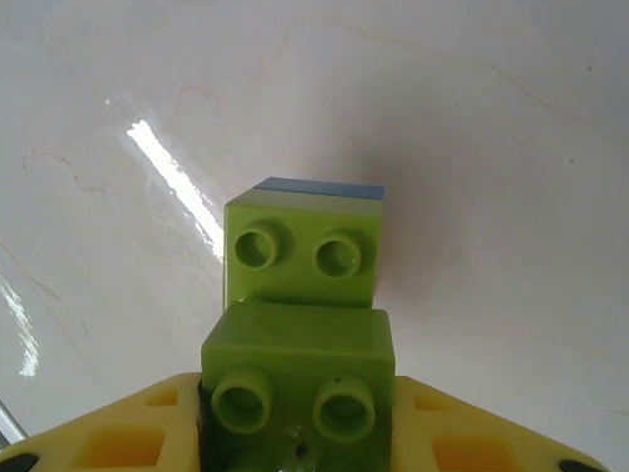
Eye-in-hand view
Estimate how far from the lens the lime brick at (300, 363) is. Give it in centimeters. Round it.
8
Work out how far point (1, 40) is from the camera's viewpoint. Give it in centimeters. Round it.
17
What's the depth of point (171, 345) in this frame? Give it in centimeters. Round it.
20
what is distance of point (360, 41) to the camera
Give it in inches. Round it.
6
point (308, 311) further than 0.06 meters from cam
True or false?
true
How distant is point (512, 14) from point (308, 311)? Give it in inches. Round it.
5
